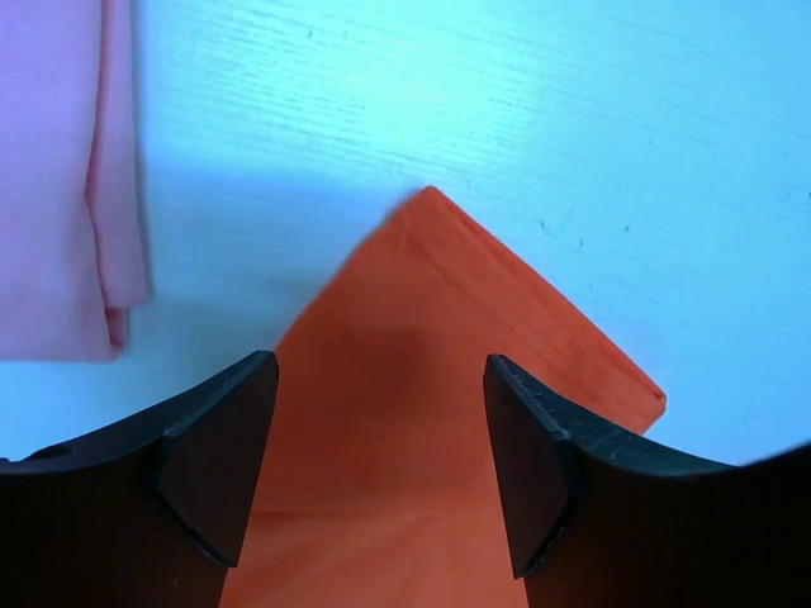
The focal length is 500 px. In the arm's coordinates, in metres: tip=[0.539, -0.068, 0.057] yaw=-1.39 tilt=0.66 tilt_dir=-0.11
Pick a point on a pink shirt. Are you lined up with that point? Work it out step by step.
Pink shirt: pixel (51, 190)
Going straight down, the gripper lands at: (359, 325)
Gap right in the image ≈ -0.089 m
Gap up in the image ≈ 0.052 m
Image right, in the arm's axes = (cos(yaw), sin(yaw)) = (cos(-1.39), sin(-1.39)) = (0.180, -0.984)
Image up, in the arm's axes = (-sin(yaw), cos(yaw)) = (0.984, 0.180)
Move = gap right × image right + gap up × image up = -0.089 × (0.180, -0.984) + 0.052 × (0.984, 0.180) = (0.035, 0.097) m
Goal = tip + move = (0.539, -0.068) + (0.035, 0.097) = (0.574, 0.029) m
Length of the move = √(0.035² + 0.097²) = 0.103 m
Lined up (within 0.02 m)? 0.103 ≥ 0.02, so no
